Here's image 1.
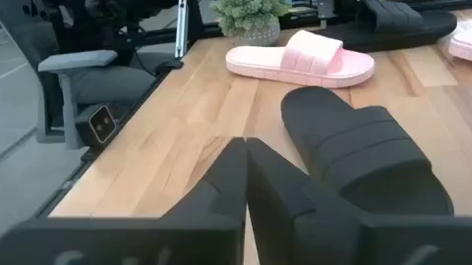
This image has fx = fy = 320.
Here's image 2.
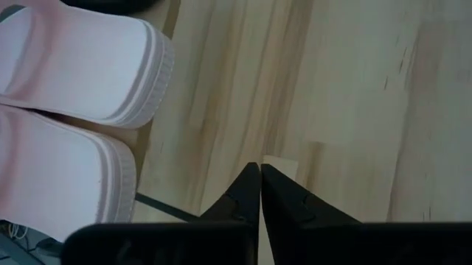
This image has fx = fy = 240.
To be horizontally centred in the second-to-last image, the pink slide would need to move left.
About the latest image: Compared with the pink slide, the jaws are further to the right in the image.
